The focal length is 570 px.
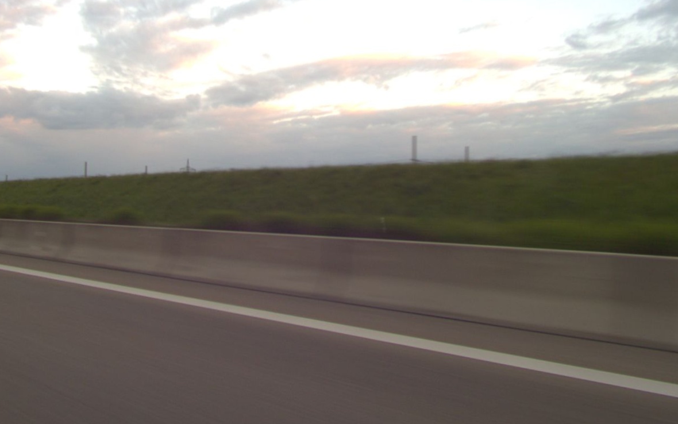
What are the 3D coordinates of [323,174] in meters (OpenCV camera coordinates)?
(-1.19, -2.56, 40.54)

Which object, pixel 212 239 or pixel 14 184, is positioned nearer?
pixel 212 239

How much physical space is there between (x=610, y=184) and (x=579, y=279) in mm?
25250

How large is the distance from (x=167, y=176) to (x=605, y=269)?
4932 cm

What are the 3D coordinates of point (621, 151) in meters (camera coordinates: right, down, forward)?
(14.15, -3.03, 30.93)

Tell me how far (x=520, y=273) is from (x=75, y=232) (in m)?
9.07

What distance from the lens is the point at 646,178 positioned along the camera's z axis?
28536mm

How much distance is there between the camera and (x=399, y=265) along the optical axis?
7214mm

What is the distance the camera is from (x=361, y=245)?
24.9 feet

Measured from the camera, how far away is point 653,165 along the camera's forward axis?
1153 inches

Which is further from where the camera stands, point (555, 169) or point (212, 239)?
point (555, 169)

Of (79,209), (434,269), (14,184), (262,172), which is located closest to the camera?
(434,269)

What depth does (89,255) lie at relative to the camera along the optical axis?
1114 cm

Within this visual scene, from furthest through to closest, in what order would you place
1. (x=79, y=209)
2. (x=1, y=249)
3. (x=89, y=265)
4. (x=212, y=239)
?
(x=79, y=209)
(x=1, y=249)
(x=89, y=265)
(x=212, y=239)

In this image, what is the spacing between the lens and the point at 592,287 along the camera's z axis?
19.8ft

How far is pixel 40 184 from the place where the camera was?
65694 mm

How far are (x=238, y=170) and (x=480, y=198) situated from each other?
2224 centimetres

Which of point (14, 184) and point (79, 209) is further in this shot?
point (14, 184)

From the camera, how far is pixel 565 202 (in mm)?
28470

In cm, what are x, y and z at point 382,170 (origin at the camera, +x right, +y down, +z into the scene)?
(274, -265, 3791)

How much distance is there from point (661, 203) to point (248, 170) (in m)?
29.2

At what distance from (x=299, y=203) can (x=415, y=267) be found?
30452 millimetres

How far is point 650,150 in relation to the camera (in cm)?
2998
